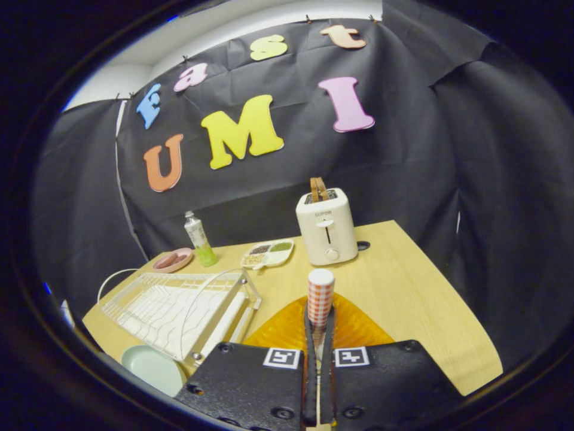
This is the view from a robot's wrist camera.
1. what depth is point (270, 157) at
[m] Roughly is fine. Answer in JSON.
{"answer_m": 0.75}
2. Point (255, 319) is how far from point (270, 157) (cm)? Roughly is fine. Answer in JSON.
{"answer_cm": 66}
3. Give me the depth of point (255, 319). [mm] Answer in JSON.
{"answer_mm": 297}
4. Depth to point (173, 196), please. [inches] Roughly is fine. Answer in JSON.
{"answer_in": 34}
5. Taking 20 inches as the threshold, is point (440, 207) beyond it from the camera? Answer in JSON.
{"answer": true}
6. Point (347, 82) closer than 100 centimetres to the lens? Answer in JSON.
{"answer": true}
